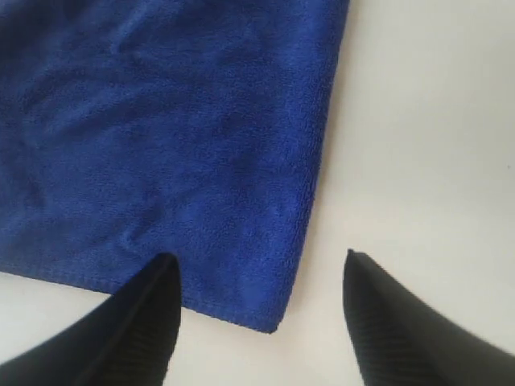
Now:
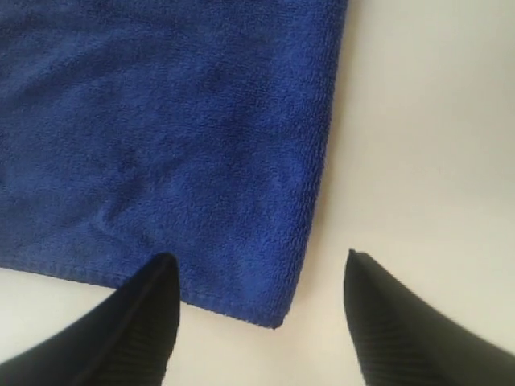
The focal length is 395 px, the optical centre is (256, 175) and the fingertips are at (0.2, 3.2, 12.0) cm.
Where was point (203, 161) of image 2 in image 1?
[215, 192]
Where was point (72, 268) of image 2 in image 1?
[98, 280]
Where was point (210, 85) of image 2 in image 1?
[223, 131]
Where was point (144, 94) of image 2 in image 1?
[168, 136]
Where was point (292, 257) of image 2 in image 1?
[286, 274]
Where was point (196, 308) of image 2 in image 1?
[204, 316]
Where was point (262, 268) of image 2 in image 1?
[261, 282]
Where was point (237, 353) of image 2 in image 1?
[238, 356]
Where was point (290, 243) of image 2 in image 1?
[284, 262]
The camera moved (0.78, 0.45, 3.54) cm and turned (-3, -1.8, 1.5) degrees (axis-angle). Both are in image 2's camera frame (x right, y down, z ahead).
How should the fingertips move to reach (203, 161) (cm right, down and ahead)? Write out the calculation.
In image 1: (215, 192)
Lens distortion: small
With the camera's turn undone = (215, 192) rotated by (3, 1.8, -1.5) degrees = (228, 172)
Disparity in x = 228 - 203 = 25 px
Pixels from centre = 228 - 256 = -28 px
Depth = (focal length × move right - pixels from centre × move ahead) / disparity = (395 × 0.78 - (-28) × 3.54) / 25 = (308.1 - (-99.12)) / 25 = 407.22 / 25 = 16.3 cm
Right of the camera = (x - centre x) × depth / focal length = (203 - 256) × 16.3 / 395 = -2.2 cm
Down from the camera = (y - centre y) × depth / focal length = (161 - 175) × 16.3 / 395 = -0.6 cm
From the fingertips = (right, down, depth) - fingertips = (-2.2, -0.6, 16.3) - (0.2, 3.2, 12.0) = (-2.4, -3.8, 4.3) cm
Would the fingertips close on that exact spot? no
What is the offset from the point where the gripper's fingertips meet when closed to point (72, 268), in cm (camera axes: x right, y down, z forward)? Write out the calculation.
In image 1: (98, 280)
Lens distortion: small
With the camera's turn undone = (98, 280) rotated by (3, 1.8, -1.5) degrees = (117, 261)
Disparity in x = 117 - 72 = 45 px
Pixels from centre = 117 - 256 = -139 px
Depth = (focal length × move right - pixels from centre × move ahead) / disparity = (395 × 0.78 - (-139) × 3.54) / 45 = (308.1 - (-492.06)) / 45 = 800.16 / 45 = 17.8 cm
Right of the camera = (x - centre x) × depth / focal length = (72 - 256) × 17.8 / 395 = -8.3 cm
Down from the camera = (y - centre y) × depth / focal length = (268 - 175) × 17.8 / 395 = 4.2 cm
From the fingertips = (right, down, depth) - fingertips = (-8.3, 4.2, 17.8) - (0.2, 3.2, 12.0) = (-8.5, 1.0, 5.8) cm
Would the fingertips close on that exact spot? no
